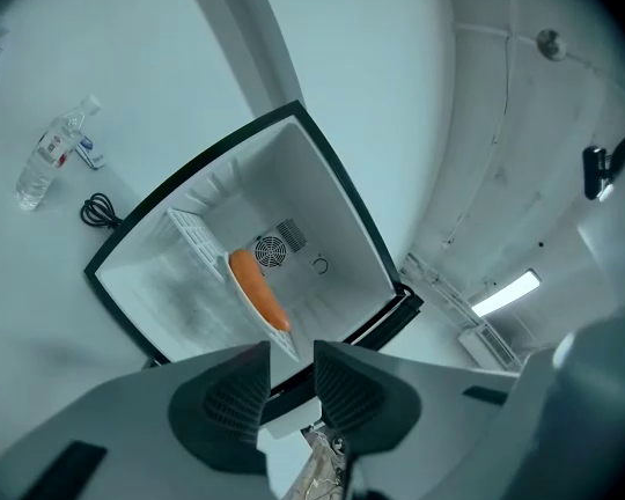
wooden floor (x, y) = no wooden floor visible
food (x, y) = [258, 287]
